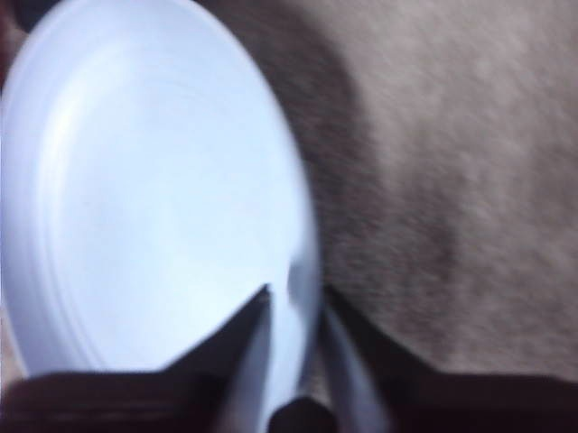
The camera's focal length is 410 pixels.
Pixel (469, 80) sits 11 centimetres from the camera.
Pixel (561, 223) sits 10 centimetres from the camera.
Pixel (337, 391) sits 10 centimetres from the camera.
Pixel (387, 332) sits 13 centimetres from the camera.
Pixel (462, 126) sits 11 centimetres from the camera.
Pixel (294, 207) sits 14 centimetres from the camera.
